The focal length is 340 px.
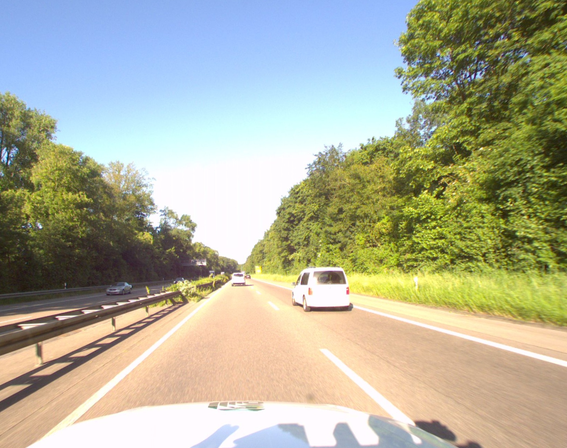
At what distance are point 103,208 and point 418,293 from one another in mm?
40834

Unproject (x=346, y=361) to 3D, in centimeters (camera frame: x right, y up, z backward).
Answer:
(105, -234, -576)

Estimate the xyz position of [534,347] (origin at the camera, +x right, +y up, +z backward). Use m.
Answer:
(4.83, -2.43, -7.20)

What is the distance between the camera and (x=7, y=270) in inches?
929

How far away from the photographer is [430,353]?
21.4ft

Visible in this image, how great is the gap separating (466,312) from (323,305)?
5.30 m

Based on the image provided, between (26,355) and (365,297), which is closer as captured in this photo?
(26,355)

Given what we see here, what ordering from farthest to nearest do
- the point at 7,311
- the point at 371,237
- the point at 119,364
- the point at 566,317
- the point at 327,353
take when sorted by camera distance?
1. the point at 371,237
2. the point at 7,311
3. the point at 566,317
4. the point at 327,353
5. the point at 119,364

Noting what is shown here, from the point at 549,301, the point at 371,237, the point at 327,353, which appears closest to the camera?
the point at 327,353

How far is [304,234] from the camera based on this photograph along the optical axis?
2195 inches

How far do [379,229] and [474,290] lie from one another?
21.6 m

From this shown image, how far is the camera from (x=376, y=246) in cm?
3765

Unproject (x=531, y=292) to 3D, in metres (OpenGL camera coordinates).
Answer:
(7.94, -2.29, -12.19)

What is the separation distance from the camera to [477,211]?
19.1 meters

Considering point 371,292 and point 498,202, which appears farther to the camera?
point 371,292

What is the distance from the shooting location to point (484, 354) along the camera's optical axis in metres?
6.45

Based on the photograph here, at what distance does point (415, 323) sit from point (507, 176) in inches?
405

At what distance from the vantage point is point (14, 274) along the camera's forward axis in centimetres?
2541

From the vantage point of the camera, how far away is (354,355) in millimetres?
6109

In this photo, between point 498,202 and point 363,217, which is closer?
point 498,202

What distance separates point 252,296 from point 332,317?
37.0ft

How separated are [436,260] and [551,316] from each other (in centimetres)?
1344

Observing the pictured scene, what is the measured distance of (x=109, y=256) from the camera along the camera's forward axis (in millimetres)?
46044
